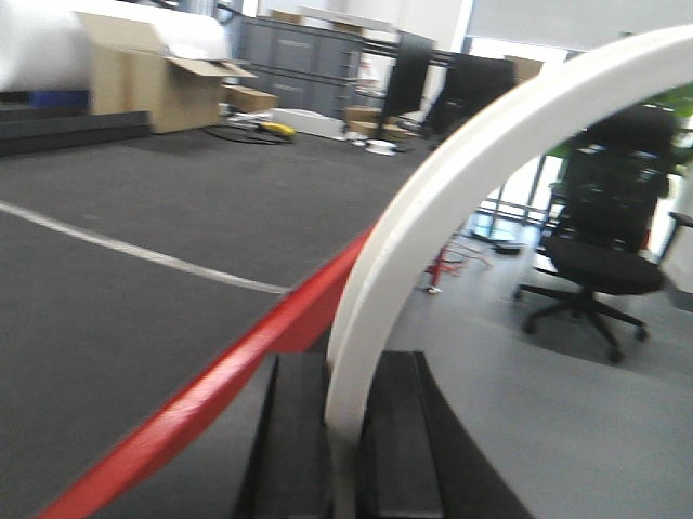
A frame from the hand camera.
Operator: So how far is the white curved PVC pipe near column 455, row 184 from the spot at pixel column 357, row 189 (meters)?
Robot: 1.309 m
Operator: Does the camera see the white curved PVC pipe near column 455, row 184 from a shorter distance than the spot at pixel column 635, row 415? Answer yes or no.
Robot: yes
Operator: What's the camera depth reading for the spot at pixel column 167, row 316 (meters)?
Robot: 0.679 m
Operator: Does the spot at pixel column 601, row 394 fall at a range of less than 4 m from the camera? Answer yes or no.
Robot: yes
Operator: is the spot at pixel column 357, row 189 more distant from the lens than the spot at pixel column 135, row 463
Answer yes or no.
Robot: yes
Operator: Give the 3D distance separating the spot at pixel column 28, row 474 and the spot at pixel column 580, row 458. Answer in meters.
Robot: 2.719 m
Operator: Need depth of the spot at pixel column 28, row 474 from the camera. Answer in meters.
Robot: 0.425 m
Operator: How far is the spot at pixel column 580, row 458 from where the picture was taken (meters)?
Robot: 2.577 m
